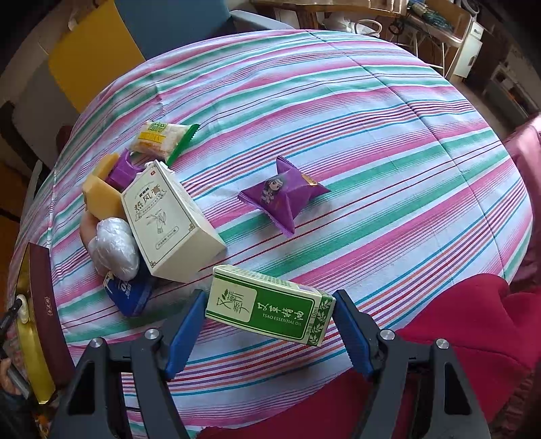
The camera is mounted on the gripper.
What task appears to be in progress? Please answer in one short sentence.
The gripper appears to be picking up or placing an item on a table.
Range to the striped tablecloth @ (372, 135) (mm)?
approx. 192 millimetres
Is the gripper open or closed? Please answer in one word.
Open
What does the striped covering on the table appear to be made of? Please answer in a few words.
Woven fabric
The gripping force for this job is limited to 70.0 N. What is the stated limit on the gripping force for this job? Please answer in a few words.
70.0 N
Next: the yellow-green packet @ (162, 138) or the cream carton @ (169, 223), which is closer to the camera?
the cream carton
